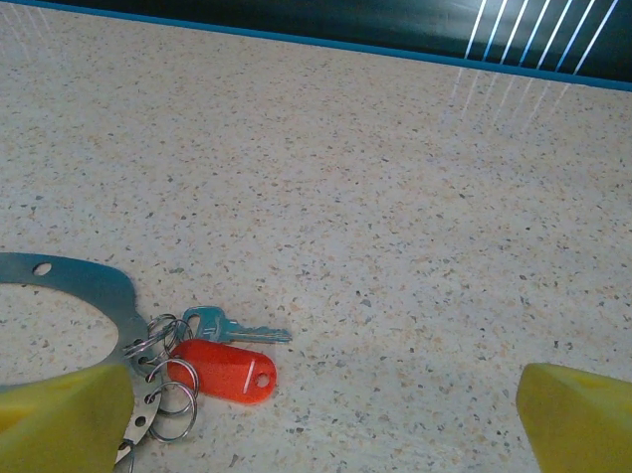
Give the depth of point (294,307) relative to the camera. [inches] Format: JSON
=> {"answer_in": 7.7}
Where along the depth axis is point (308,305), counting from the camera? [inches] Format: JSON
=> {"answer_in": 7.7}
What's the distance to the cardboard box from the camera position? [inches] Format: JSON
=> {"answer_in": null}
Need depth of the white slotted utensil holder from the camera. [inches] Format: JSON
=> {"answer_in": null}
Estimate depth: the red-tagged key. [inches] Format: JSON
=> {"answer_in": 6.6}
